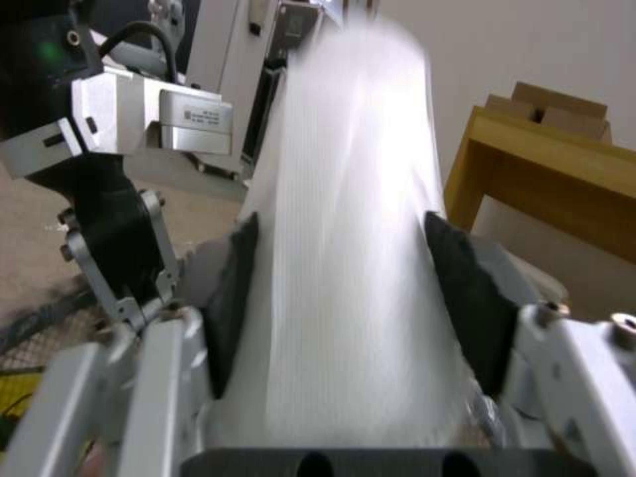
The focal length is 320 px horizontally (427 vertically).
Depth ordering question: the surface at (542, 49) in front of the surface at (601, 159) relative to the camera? No
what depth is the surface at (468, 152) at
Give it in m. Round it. About 1.3 m
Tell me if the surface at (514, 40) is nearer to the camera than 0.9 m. No
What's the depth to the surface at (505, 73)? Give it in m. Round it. About 1.6 m
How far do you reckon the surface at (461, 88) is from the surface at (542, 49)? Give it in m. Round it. About 0.4 m
